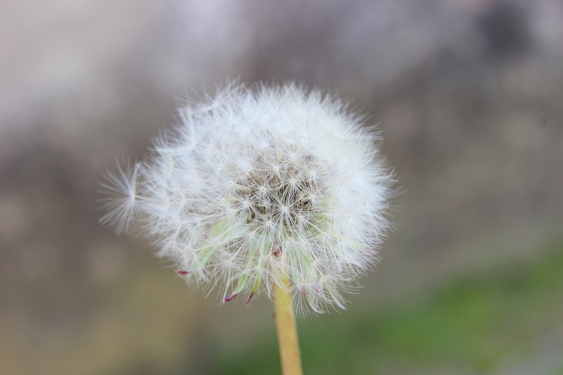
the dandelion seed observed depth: 7cm
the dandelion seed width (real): 5cm
